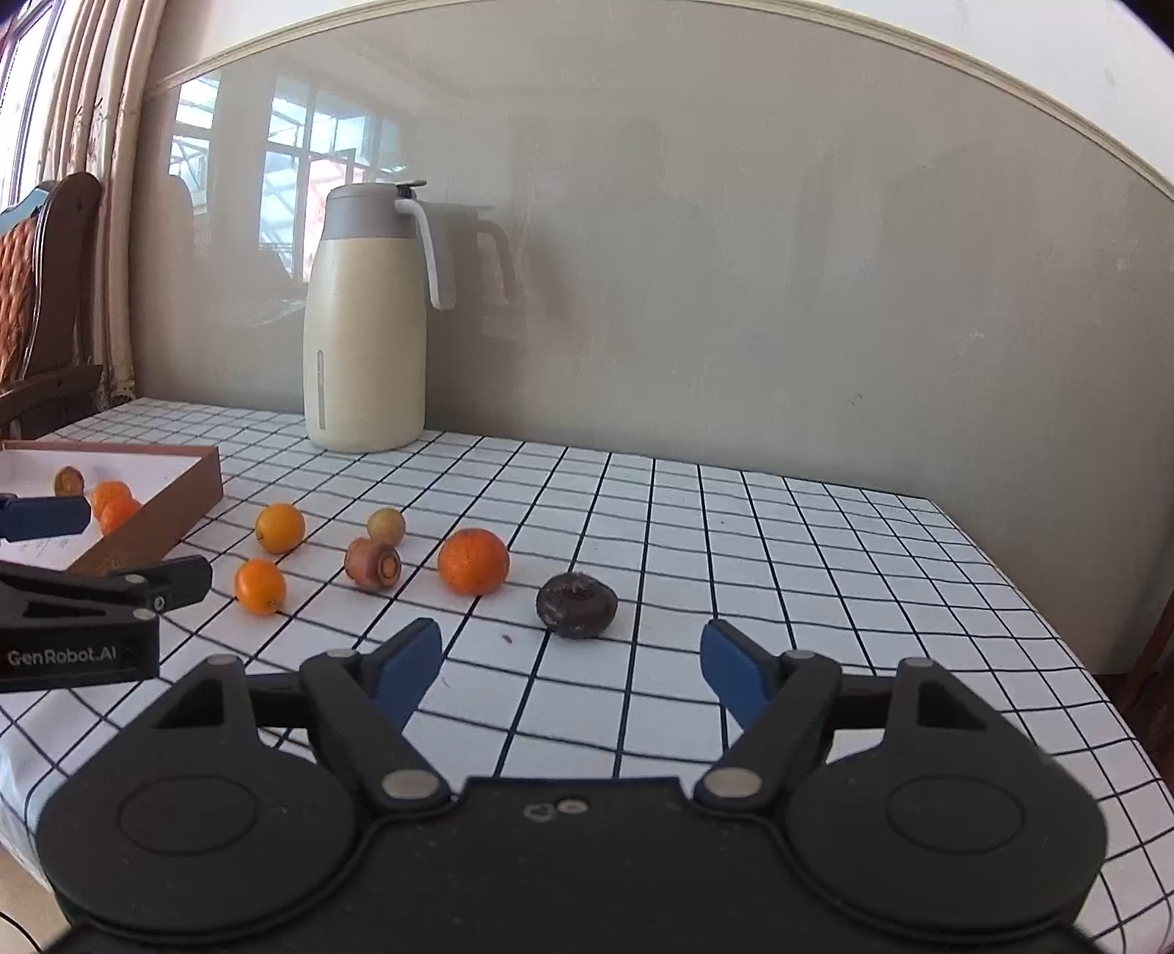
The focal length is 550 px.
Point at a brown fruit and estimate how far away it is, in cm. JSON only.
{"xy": [373, 564], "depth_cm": 30.5}
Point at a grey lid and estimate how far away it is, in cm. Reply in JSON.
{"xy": [360, 210], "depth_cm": 44.8}
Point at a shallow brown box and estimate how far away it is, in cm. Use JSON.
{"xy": [177, 492], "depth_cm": 32.9}
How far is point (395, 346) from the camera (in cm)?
50.8
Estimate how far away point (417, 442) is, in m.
0.576
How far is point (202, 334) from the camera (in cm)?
67.5
